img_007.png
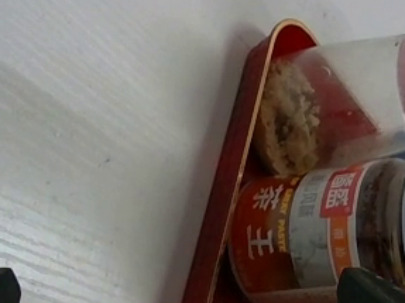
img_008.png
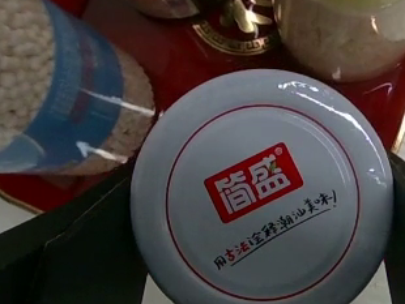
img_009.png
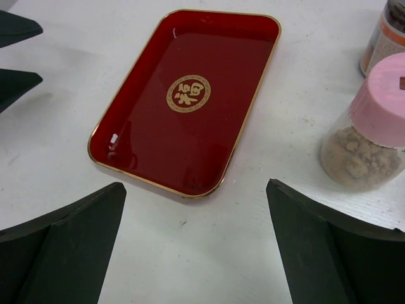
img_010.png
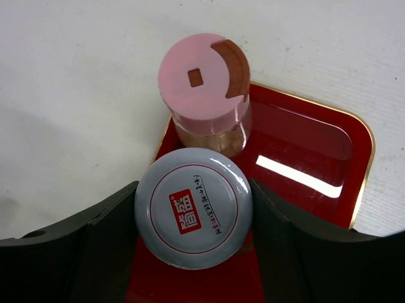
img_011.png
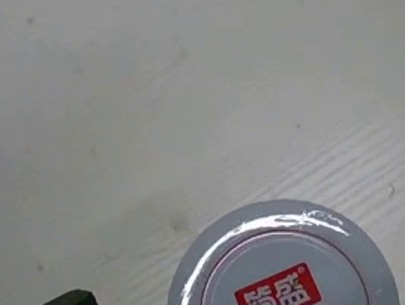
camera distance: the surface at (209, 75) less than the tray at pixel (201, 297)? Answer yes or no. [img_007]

no

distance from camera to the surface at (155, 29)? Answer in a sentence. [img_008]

The distance between the lens and the surface at (155, 29) is 9.4 in.

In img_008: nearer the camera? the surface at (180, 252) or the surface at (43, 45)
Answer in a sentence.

Checking the surface at (180, 252) against the surface at (43, 45), the one with less depth is the surface at (180, 252).

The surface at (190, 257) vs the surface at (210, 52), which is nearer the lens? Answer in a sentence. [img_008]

The nearer to the camera, of the surface at (190, 257) and the surface at (210, 52), is the surface at (190, 257).

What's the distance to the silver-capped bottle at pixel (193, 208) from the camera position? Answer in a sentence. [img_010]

From the lens, the silver-capped bottle at pixel (193, 208) is about 4.7 in away.

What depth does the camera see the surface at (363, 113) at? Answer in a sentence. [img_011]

Seen from the camera, the surface at (363, 113) lies at a depth of 10.5 in.

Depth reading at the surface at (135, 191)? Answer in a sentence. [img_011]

In camera coordinates, the surface at (135, 191) has a depth of 10.4 in.

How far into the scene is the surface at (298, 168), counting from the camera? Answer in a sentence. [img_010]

The distance between the lens and the surface at (298, 168) is 8.6 in.

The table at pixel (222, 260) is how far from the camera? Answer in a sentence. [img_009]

Seen from the camera, the table at pixel (222, 260) lies at a depth of 8.7 in.

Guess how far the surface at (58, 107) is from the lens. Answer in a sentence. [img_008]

The surface at (58, 107) lies at roughly 6.2 in from the camera.

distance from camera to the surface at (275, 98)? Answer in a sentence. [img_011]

The surface at (275, 98) lies at roughly 10.7 in from the camera.

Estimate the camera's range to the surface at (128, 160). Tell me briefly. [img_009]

The surface at (128, 160) sits 11.3 in from the camera.

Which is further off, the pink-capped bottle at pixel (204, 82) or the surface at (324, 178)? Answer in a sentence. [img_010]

Comparing the pink-capped bottle at pixel (204, 82) with the surface at (324, 178), the object at greater depth is the surface at (324, 178).

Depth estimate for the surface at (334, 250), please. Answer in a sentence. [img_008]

The surface at (334, 250) has a depth from the camera of 4.4 in.

